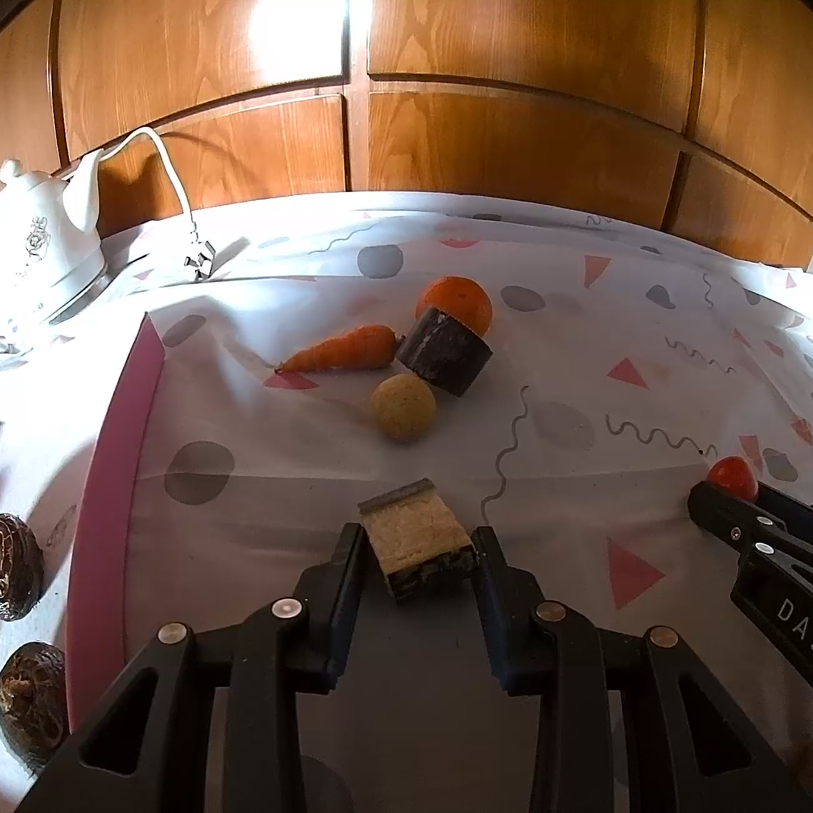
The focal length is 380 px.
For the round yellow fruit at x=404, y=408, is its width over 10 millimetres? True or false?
true

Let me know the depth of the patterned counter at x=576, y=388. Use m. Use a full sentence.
The distance from the camera to the patterned counter at x=576, y=388 is 0.182 metres.

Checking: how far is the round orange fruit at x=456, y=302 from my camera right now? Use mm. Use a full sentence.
Along the camera's viewing axis, the round orange fruit at x=456, y=302 is 179 millimetres out.

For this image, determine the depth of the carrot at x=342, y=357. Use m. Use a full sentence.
The range from the camera to the carrot at x=342, y=357 is 0.175 metres.

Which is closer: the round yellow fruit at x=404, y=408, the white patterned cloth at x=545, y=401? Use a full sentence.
Between the round yellow fruit at x=404, y=408 and the white patterned cloth at x=545, y=401, the one closer to the camera is the round yellow fruit.

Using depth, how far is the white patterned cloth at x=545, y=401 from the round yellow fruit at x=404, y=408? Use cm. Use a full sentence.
The straight-line distance between the white patterned cloth at x=545, y=401 and the round yellow fruit at x=404, y=408 is 7.2 centimetres.

